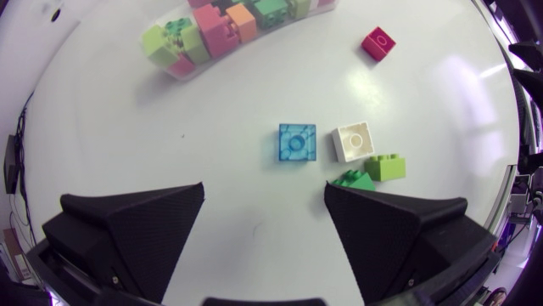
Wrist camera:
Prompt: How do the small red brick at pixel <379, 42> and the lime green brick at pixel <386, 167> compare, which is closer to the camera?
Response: The lime green brick.

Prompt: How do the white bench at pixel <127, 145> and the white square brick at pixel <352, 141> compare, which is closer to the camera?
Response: The white square brick.

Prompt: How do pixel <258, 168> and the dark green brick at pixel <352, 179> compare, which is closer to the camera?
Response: The dark green brick at pixel <352, 179>.

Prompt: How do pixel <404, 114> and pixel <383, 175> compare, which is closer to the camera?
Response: Pixel <383, 175>.

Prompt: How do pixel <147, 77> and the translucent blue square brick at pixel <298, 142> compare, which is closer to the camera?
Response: The translucent blue square brick at pixel <298, 142>.

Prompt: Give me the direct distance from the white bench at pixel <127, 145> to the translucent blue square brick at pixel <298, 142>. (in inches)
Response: 7.6 inches.

